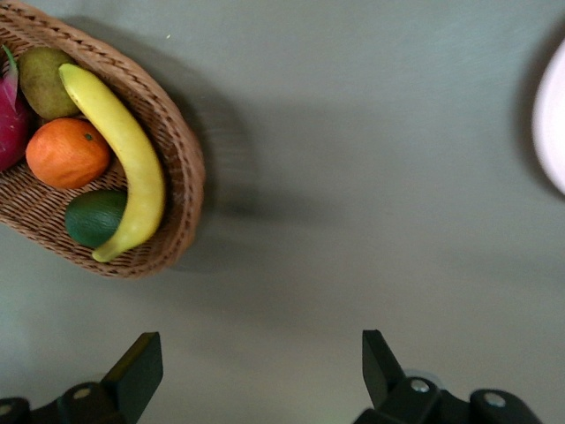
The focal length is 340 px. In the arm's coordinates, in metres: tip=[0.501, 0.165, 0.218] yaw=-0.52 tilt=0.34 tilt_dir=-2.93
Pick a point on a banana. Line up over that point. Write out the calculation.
Banana: at (91, 94)
Where the gripper would land: (324, 202)
Gap right in the image ~ -0.215 m
Gap up in the image ~ 0.111 m
Image right, in the arm's axes = (cos(yaw), sin(yaw)) = (cos(-0.52), sin(-0.52)) = (0.868, -0.497)
Image up, in the arm's axes = (-sin(yaw), cos(yaw)) = (0.497, 0.868)
Move = gap right * image right + gap up * image up = -0.215 * (0.868, -0.497) + 0.111 * (0.497, 0.868) = (-0.131, 0.203) m
New position = tip + move = (0.501, 0.165) + (-0.131, 0.203) = (0.370, 0.368) m
Length of the move = sqrt((-0.131)**2 + 0.203**2) = 0.242 m
Already lined up (within 0.02 m)? 0.242 >= 0.02, so no
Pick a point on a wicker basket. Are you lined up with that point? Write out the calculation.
Wicker basket: at (32, 207)
Where the gripper would land: (324, 202)
Gap right in the image ~ -0.348 m
Gap up in the image ~ -0.017 m
Image right, in the arm's axes = (cos(yaw), sin(yaw)) = (cos(-0.52), sin(-0.52)) = (0.868, -0.497)
Image up, in the arm's axes = (-sin(yaw), cos(yaw)) = (0.497, 0.868)
Move = gap right * image right + gap up * image up = -0.348 * (0.868, -0.497) + (-0.017) * (0.497, 0.868) = (-0.311, 0.158) m
New position = tip + move = (0.501, 0.165) + (-0.311, 0.158) = (0.190, 0.323) m
Length of the move = sqrt((-0.311)**2 + 0.158**2) = 0.349 m
Lined up (within 0.02 m)? 0.349 >= 0.02, so no
